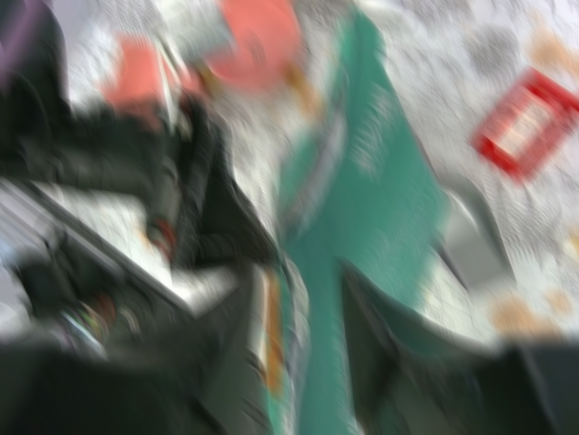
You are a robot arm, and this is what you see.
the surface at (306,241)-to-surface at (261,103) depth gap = 382 millimeters.
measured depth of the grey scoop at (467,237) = 466 millimeters.
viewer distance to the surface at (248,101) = 553 millimeters.
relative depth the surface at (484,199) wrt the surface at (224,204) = 179 millimeters.
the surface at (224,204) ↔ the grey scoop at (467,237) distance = 335 millimeters.
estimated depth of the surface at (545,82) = 420 millimeters.
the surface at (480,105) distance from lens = 469 millimeters.
